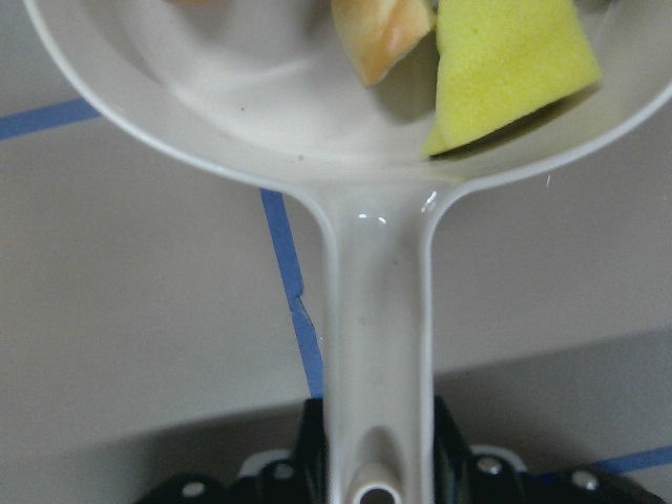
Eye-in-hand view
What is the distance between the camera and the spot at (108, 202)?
9.2 in
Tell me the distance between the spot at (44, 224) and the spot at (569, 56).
9.4 in
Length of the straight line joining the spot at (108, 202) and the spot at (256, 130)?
3.4 in
